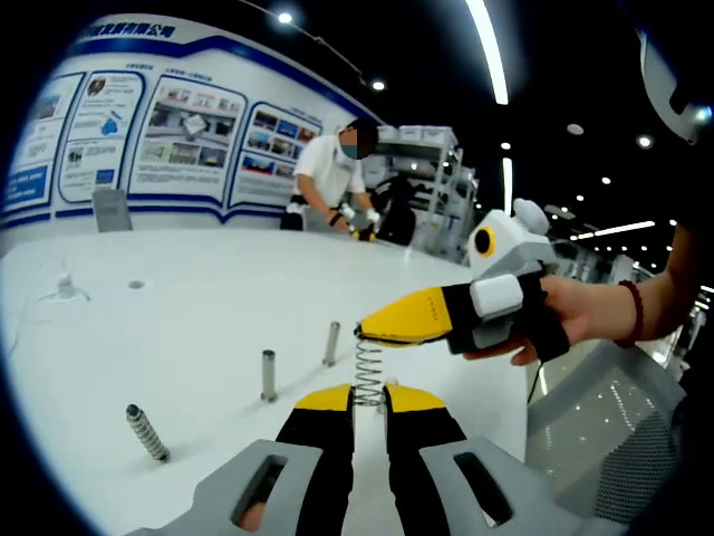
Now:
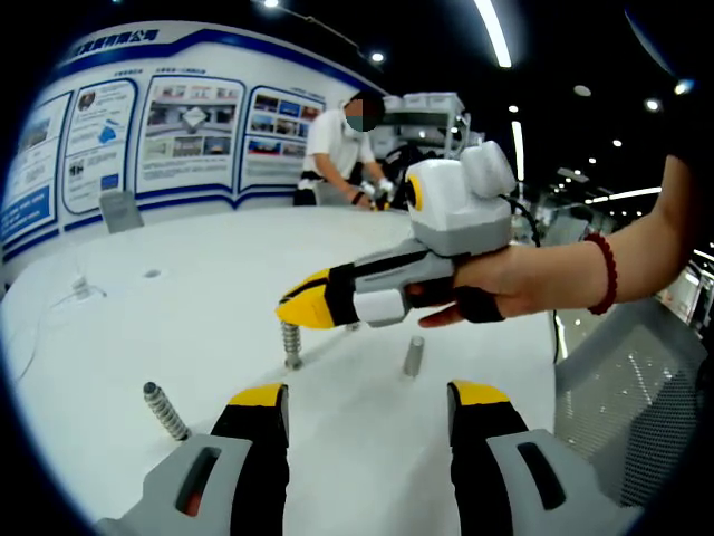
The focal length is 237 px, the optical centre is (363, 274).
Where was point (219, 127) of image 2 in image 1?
[217, 139]
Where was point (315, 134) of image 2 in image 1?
[307, 157]
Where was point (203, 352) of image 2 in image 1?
[183, 375]
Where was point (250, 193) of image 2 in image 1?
[239, 210]
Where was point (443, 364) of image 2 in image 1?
hidden
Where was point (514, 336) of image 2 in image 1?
[489, 378]
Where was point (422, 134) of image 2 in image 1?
[413, 166]
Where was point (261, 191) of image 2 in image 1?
[250, 209]
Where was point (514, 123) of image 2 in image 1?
[505, 159]
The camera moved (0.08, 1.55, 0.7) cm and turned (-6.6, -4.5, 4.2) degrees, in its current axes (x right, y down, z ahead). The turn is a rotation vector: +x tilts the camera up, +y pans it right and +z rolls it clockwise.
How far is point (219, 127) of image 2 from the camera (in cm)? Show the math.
Match in image 1: (217, 139)
Lens distortion: too large to triangulate
Depth by eye: about 151.5 cm
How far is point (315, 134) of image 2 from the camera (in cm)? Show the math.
Match in image 1: (307, 157)
Lens distortion: too large to triangulate
Depth by eye: about 122.3 cm
